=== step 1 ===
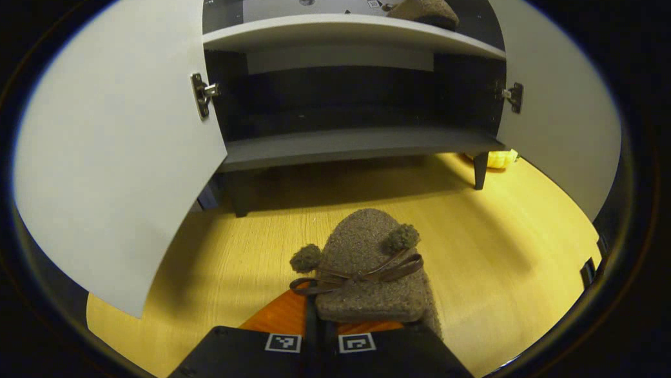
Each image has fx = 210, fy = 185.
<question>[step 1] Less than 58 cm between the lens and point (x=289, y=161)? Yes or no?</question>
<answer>yes</answer>
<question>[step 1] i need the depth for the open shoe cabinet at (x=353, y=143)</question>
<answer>Seen from the camera, the open shoe cabinet at (x=353, y=143) lies at a depth of 27.7 cm.</answer>
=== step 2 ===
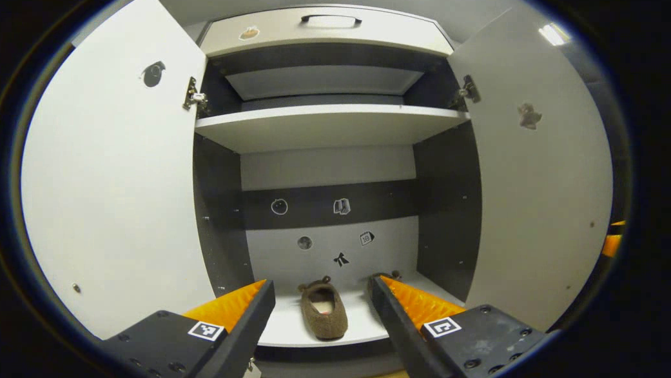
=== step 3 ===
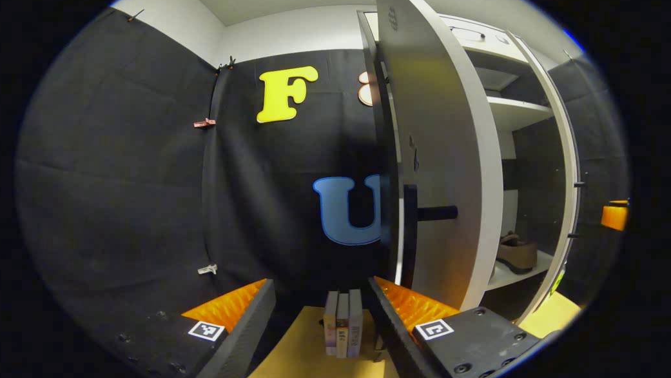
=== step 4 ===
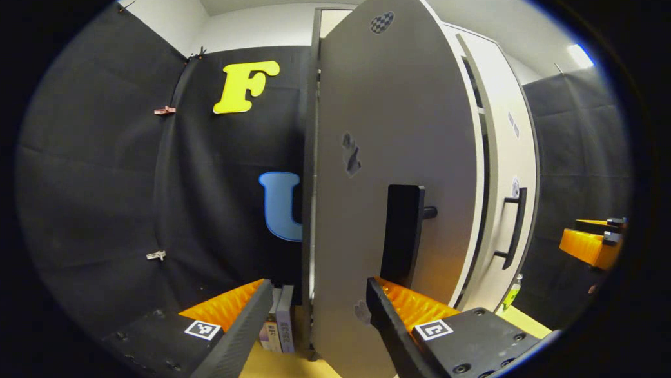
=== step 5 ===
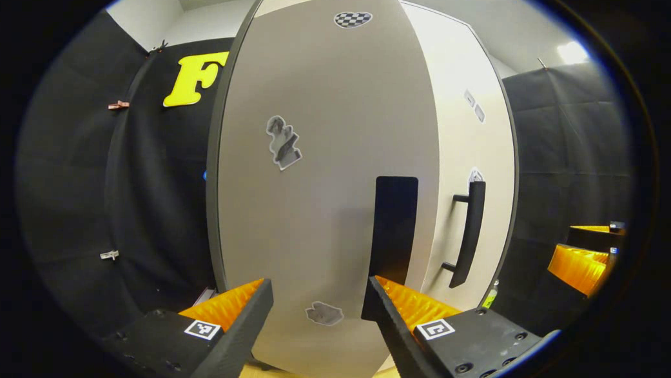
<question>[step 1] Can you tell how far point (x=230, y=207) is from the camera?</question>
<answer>Along the camera's viewing axis, point (x=230, y=207) is 36.4 cm out.</answer>
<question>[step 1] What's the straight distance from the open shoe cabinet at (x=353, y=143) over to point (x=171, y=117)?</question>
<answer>A straight line from the open shoe cabinet at (x=353, y=143) to point (x=171, y=117) would be 22.6 cm long.</answer>
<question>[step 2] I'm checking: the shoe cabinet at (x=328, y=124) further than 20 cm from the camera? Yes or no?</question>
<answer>yes</answer>
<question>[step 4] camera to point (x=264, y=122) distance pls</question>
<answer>Point (x=264, y=122) has a depth from the camera of 83.5 cm.</answer>
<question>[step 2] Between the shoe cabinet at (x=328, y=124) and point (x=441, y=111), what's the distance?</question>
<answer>The 3D distance between the shoe cabinet at (x=328, y=124) and point (x=441, y=111) comes to 20.6 cm.</answer>
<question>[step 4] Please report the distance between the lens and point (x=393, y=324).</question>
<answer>The distance from the camera to point (x=393, y=324) is 7.9 cm.</answer>
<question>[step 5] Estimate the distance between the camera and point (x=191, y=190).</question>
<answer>Point (x=191, y=190) is at a depth of 68.4 cm.</answer>
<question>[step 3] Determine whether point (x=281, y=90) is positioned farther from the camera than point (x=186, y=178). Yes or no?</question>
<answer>yes</answer>
